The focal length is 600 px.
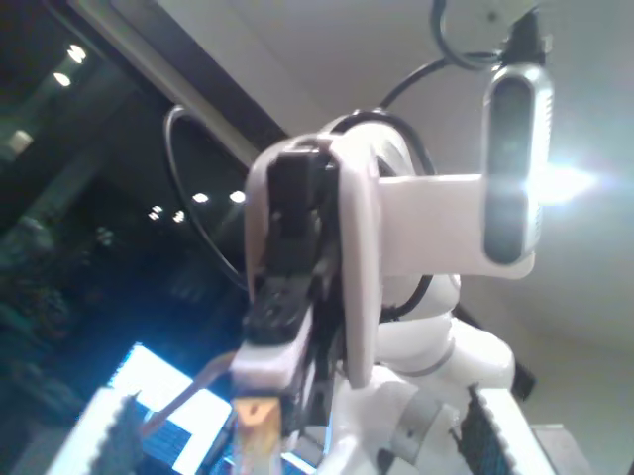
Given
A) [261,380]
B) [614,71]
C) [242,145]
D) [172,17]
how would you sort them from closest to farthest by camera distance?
[261,380] < [614,71] < [172,17] < [242,145]

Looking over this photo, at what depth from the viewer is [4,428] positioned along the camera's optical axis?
2498mm

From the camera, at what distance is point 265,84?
240.1 centimetres

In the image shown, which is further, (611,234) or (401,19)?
(611,234)

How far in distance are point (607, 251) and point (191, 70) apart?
1822 millimetres

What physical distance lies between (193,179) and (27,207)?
79.3 cm

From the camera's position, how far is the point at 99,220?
10.098 ft

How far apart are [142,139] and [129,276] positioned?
715 millimetres

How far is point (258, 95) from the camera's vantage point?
2379 mm

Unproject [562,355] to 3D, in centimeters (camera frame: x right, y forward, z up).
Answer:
(135.9, 339.3, -63.3)

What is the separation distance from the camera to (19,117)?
272.6 centimetres

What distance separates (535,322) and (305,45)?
2.020 metres

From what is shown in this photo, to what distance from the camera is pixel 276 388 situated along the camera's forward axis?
120 millimetres

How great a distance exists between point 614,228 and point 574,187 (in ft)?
0.850

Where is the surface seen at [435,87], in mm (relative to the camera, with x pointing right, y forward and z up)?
(411, 2126, 542)

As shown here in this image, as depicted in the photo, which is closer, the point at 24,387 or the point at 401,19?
the point at 401,19

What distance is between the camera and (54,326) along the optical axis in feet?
9.786

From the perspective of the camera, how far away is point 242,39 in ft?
7.670

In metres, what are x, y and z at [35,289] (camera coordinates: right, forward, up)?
(-1.371, 2.952, -0.229)

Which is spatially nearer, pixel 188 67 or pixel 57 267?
pixel 188 67

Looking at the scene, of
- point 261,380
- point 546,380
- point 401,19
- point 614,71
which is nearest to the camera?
point 261,380

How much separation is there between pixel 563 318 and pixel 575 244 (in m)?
0.752

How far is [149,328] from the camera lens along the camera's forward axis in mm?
3208
